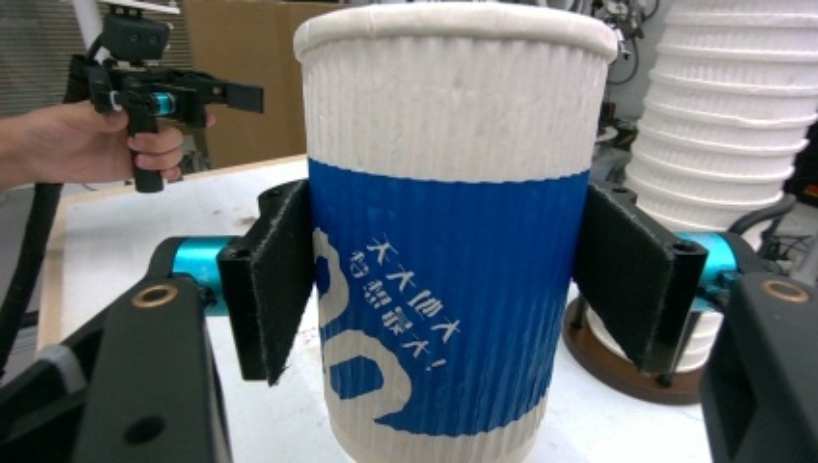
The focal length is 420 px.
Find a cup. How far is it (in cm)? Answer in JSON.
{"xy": [452, 87], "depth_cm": 6.4}
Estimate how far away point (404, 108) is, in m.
0.07
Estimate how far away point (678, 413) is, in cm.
25.1
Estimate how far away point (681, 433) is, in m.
0.24
